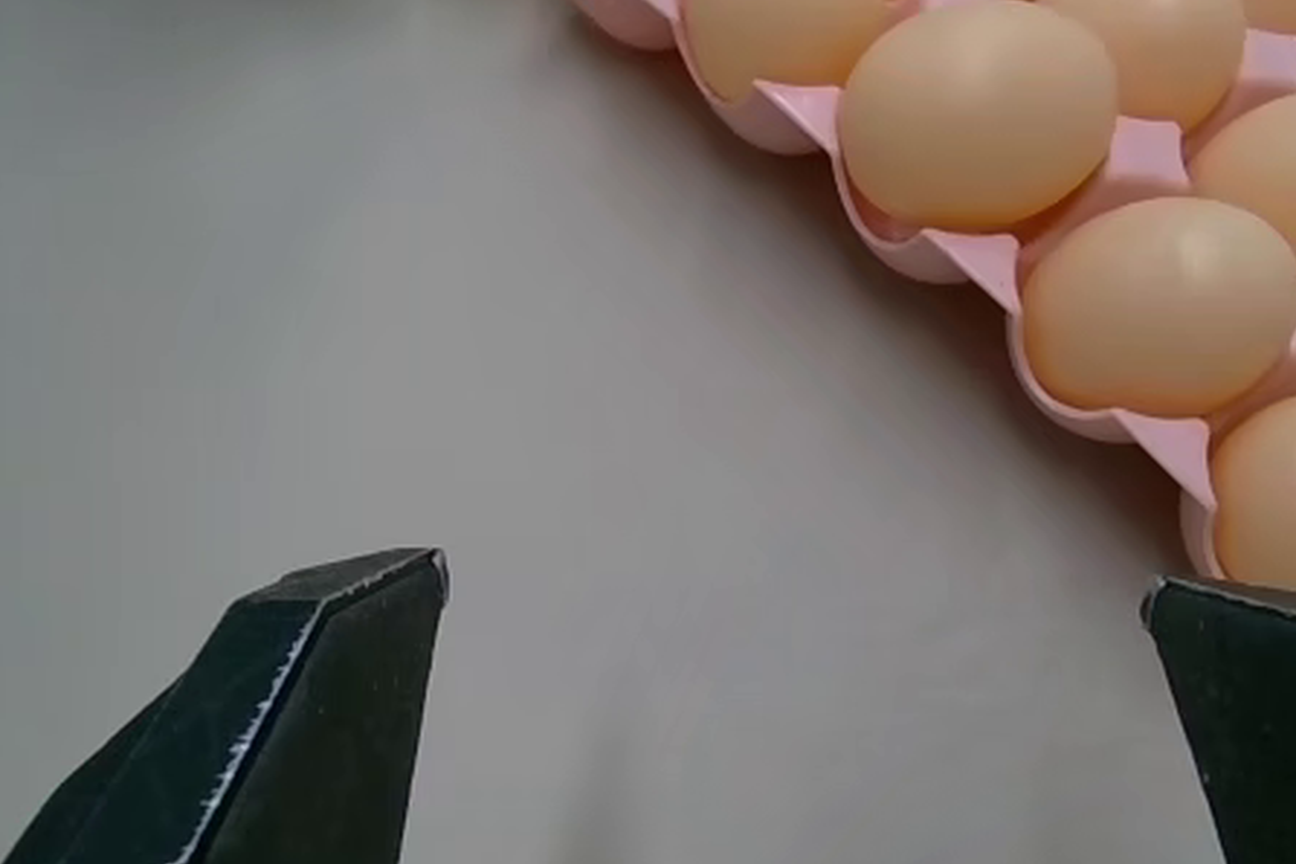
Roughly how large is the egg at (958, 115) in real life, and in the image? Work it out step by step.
True size ≈ 4.8 cm
Opposite edges: (839, 115), (1114, 115)
Size in the image = 1114 - 839 = 275 px
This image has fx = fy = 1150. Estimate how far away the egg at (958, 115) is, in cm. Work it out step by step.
Distance from the camera = focal length * true size / size in the image = 1150 * 4.8 / 275 = 20.1 cm
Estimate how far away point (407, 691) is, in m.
0.091
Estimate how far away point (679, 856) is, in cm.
17.5
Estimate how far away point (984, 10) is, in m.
0.199
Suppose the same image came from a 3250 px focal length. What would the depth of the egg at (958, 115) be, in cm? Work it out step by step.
Distance from the camera = focal length * true size / size in the image = 3250 * 4.8 / 275 = 56.7 cm
